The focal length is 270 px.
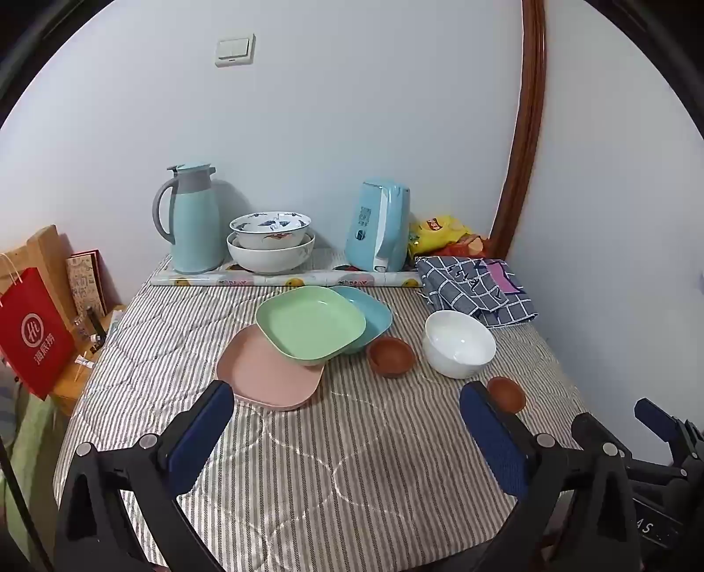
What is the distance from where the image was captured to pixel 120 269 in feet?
2.01

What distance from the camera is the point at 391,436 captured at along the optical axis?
307 millimetres

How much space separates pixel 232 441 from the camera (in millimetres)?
273

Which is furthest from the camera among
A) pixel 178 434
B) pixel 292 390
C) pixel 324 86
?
pixel 324 86

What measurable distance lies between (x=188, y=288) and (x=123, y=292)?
1.410 ft

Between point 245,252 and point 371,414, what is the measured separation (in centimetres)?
36.8

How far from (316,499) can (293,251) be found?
425 millimetres

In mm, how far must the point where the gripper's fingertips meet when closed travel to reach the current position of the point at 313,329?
275

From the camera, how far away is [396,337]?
1.364ft

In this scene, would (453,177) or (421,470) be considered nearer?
(421,470)

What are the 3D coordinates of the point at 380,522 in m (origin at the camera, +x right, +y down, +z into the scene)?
(0.035, 0.228, 0.217)

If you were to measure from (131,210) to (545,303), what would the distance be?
46.35 inches

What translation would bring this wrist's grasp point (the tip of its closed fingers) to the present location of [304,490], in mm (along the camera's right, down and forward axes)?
(-47, 164, 110)

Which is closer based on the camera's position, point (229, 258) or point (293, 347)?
point (293, 347)

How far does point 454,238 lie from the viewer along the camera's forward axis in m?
0.63

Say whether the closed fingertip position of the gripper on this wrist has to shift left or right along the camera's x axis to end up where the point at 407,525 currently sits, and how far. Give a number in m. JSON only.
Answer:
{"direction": "right", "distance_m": 0.064}

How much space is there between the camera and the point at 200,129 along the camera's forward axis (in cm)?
47.3

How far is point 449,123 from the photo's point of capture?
0.56 meters

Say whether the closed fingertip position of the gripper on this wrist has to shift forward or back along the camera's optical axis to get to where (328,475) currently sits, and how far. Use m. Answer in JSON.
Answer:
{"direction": "forward", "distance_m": 0.129}

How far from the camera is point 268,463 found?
10.24 inches

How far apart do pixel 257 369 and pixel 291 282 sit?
0.717 feet

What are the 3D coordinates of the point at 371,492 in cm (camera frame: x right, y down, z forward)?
(2.6, 20.5, 24.6)

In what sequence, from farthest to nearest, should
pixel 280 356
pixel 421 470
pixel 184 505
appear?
1. pixel 280 356
2. pixel 421 470
3. pixel 184 505

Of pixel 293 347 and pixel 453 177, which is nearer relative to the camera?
pixel 293 347

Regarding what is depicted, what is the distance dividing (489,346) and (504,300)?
0.705 feet

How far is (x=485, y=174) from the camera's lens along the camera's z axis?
2.166 ft

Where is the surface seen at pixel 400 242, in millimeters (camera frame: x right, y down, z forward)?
(118, -144, 588)
